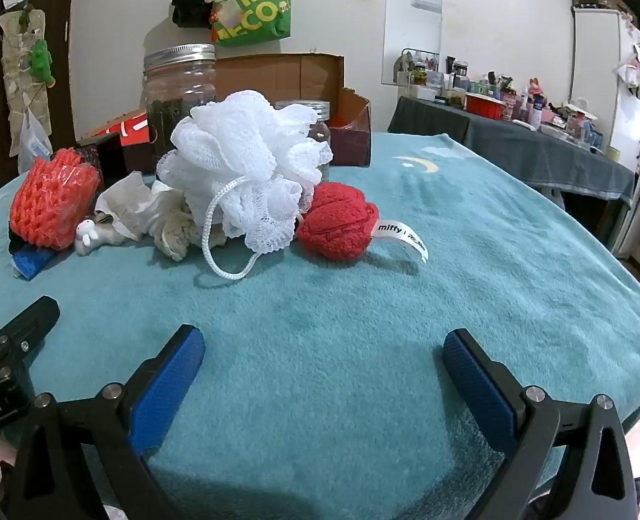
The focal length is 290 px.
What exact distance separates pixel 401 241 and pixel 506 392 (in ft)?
0.307

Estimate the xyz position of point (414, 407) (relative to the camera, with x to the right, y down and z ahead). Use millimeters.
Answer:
(33, 52, 89)

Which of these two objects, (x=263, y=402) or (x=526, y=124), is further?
(x=526, y=124)

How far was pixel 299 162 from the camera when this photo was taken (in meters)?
0.136

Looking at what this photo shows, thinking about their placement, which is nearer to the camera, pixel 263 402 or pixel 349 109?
pixel 263 402

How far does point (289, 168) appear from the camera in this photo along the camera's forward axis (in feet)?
0.443

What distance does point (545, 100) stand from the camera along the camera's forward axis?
3.014 feet

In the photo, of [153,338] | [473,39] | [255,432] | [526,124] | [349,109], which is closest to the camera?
[255,432]

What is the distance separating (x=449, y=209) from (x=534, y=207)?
0.398 feet

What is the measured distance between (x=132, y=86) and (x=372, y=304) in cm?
163.8

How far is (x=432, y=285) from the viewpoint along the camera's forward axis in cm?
14.2

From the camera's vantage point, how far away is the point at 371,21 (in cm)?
99.2

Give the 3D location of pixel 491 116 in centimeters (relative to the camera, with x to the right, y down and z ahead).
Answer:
(66.2, -54.7, 87.9)

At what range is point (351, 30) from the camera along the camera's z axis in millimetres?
1022

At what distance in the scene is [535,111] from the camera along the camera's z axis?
899mm

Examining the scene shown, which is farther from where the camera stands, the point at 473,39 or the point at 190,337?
the point at 473,39

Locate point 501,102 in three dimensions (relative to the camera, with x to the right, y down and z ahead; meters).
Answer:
(0.704, -0.599, 0.838)

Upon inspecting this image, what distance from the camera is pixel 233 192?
12.2 centimetres

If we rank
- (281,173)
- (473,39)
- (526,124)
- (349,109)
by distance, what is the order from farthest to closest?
(473,39) → (526,124) → (349,109) → (281,173)

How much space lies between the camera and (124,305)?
0.401 feet

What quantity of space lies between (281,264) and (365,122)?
193 millimetres

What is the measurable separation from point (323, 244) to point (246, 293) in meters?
0.046

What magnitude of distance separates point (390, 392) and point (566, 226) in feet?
0.832
